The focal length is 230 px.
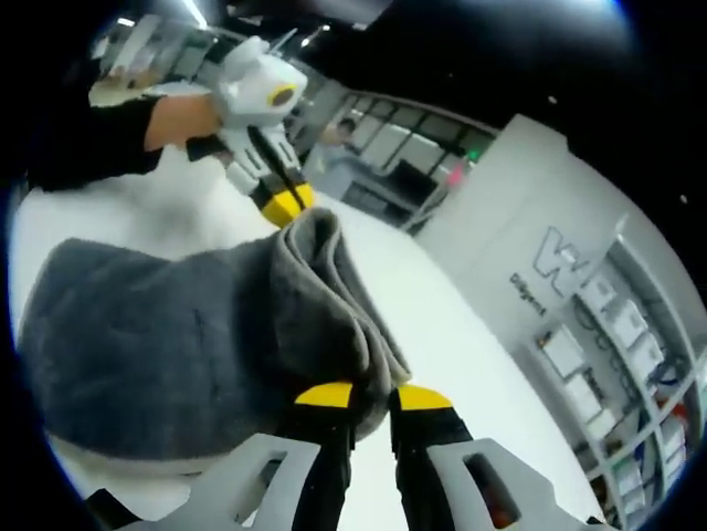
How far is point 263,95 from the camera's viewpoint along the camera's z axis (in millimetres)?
133

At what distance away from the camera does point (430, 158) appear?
137.45 inches

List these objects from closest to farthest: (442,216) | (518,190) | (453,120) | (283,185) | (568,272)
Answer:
(283,185), (568,272), (518,190), (442,216), (453,120)

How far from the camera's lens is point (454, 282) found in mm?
2534

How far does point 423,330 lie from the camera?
43.7 centimetres

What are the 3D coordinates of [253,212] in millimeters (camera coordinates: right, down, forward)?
(-210, -116, 376)

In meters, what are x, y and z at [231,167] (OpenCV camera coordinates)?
(-0.114, -0.090, 0.153)

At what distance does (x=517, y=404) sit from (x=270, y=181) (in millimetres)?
657

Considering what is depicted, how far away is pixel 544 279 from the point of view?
190.0 centimetres

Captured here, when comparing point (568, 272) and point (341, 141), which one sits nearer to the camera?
point (568, 272)

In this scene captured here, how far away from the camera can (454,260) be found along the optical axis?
98.54 inches

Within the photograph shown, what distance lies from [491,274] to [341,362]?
8.339 ft

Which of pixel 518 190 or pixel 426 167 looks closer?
pixel 518 190

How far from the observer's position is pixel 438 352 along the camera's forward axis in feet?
1.331

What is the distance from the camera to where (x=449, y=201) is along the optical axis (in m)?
2.501

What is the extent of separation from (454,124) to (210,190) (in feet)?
13.582

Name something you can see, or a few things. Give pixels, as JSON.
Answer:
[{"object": "sleeve", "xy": [88, 133]}, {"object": "towel", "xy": [166, 343]}]

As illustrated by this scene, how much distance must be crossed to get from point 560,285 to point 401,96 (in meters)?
4.524
